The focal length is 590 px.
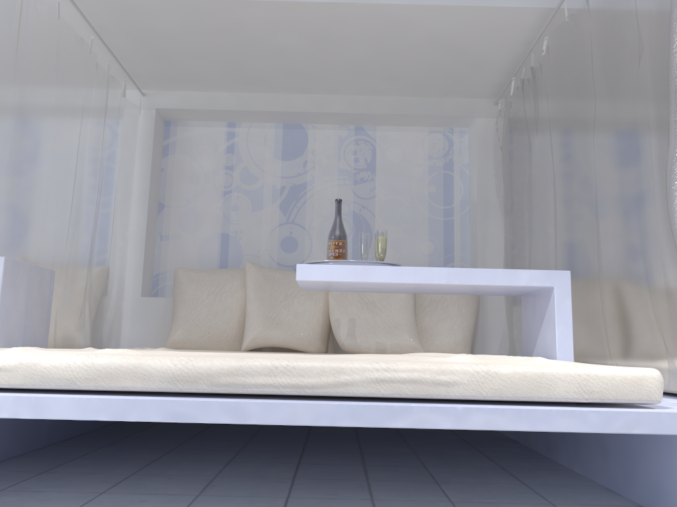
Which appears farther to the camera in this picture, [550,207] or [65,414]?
[550,207]

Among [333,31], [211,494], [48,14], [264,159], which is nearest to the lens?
[211,494]

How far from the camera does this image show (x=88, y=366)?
145 cm

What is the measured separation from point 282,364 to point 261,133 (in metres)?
2.64

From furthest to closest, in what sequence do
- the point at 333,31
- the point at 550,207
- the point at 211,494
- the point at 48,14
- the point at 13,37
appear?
the point at 333,31, the point at 550,207, the point at 48,14, the point at 13,37, the point at 211,494

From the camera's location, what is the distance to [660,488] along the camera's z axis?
1607 mm

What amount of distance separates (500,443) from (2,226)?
234cm

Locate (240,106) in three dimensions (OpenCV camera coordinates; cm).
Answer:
(-61, -92, 367)

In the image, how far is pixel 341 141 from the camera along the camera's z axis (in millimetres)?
3840

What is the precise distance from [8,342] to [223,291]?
1.31 metres

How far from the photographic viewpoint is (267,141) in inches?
151

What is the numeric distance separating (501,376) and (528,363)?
246mm

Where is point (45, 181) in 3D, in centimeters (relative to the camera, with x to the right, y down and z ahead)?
(-122, -30, 244)

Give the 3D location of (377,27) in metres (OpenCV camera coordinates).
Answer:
(0.19, -1.12, 2.89)

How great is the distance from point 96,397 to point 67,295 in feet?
4.92

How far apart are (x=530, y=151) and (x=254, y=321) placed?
5.62ft

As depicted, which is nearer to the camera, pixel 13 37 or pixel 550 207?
pixel 13 37

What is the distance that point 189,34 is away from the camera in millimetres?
3006

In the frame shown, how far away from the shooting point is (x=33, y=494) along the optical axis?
5.45 ft

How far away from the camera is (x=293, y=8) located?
275cm

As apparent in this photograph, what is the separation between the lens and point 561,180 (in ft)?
8.04

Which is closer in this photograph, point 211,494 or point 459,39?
point 211,494

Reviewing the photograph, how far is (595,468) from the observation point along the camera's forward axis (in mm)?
2011
